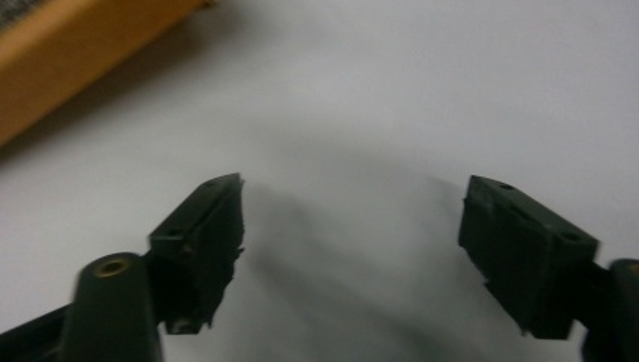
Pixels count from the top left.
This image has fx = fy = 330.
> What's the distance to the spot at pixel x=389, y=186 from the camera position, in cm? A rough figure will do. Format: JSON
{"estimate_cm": 12}
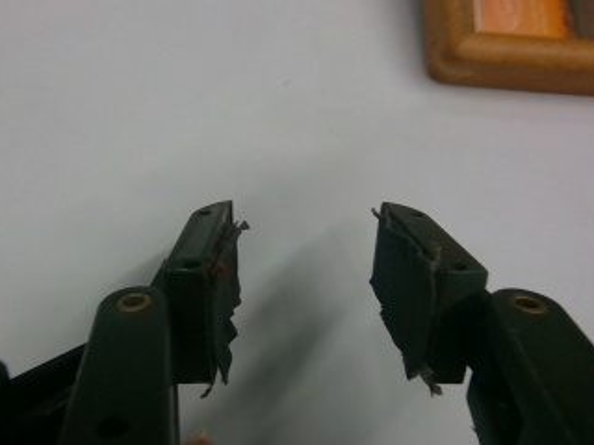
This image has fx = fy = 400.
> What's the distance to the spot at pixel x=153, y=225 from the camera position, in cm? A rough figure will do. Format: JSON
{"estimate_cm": 13}
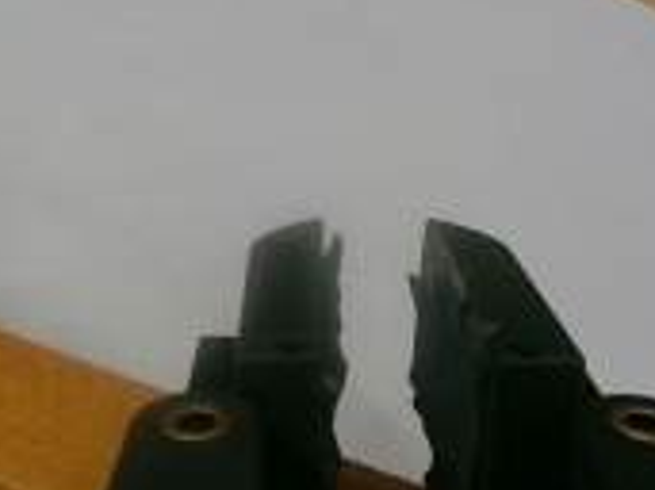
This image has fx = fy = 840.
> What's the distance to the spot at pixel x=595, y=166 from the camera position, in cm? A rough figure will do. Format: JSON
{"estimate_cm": 31}
